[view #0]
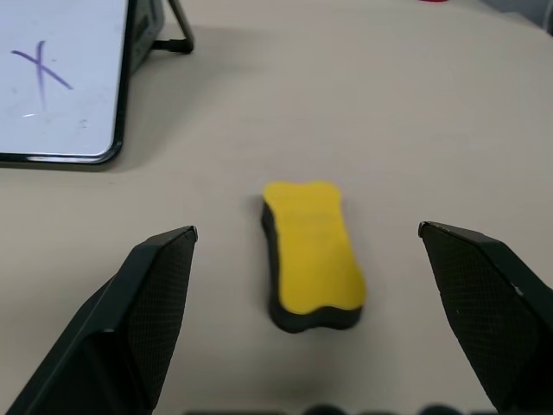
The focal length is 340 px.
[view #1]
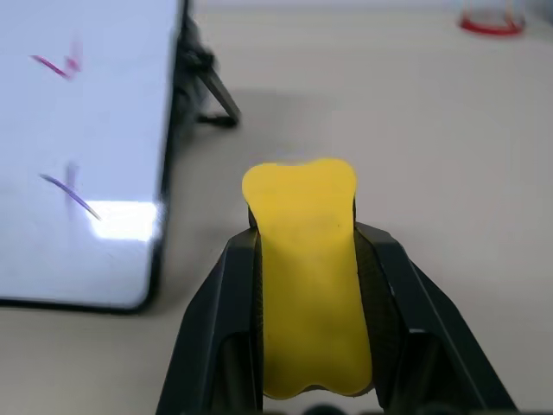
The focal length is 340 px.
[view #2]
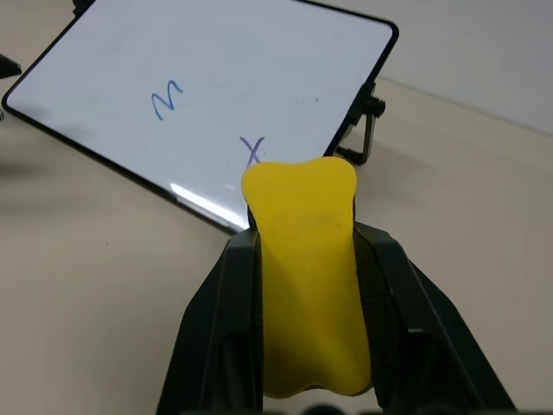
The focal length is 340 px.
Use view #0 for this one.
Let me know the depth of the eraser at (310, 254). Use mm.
154
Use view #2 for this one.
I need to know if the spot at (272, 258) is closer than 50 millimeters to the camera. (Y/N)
N
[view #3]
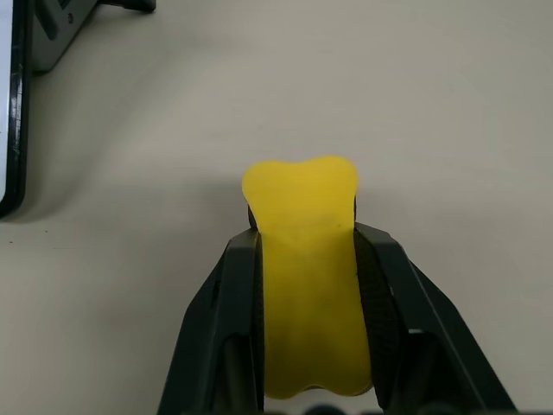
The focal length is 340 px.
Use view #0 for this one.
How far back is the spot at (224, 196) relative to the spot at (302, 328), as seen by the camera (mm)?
51
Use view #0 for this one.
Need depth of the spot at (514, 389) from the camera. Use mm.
64
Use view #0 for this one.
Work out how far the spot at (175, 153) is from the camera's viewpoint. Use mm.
211
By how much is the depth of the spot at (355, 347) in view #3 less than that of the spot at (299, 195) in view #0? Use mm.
95
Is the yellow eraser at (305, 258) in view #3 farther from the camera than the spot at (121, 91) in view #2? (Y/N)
N
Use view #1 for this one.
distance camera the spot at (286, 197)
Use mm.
99
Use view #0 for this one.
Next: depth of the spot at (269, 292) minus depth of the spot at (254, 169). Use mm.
-50
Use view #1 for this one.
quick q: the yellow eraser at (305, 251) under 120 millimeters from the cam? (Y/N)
Y
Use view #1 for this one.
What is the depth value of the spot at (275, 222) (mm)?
95
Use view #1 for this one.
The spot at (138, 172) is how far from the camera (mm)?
173
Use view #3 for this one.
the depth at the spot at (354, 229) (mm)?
93
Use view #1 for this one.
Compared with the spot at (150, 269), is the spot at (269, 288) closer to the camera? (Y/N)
Y
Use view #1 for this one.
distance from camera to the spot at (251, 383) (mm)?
65
